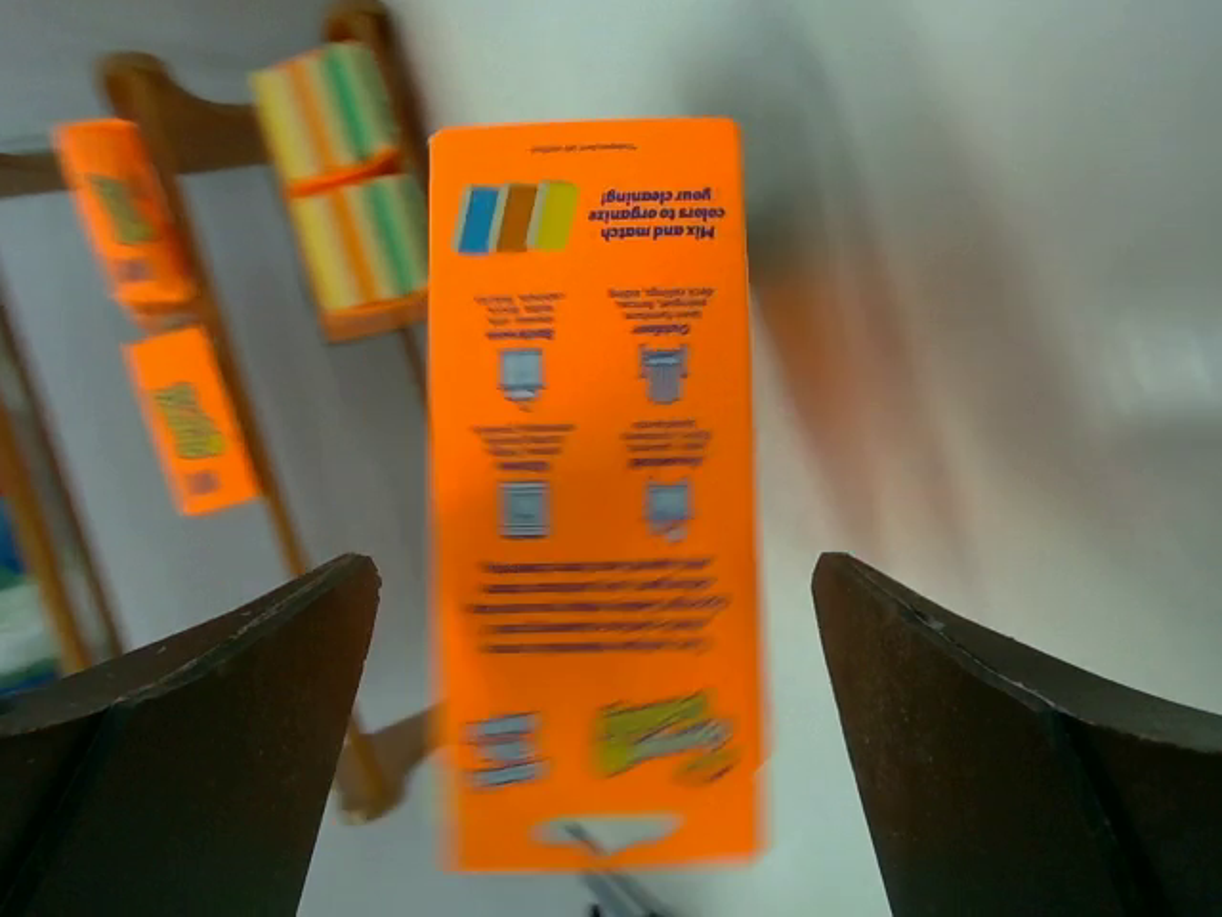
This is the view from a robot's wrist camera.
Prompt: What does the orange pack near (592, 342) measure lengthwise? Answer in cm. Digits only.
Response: 14.0

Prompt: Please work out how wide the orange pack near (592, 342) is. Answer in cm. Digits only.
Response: 5.9

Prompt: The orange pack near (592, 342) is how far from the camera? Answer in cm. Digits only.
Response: 14.1

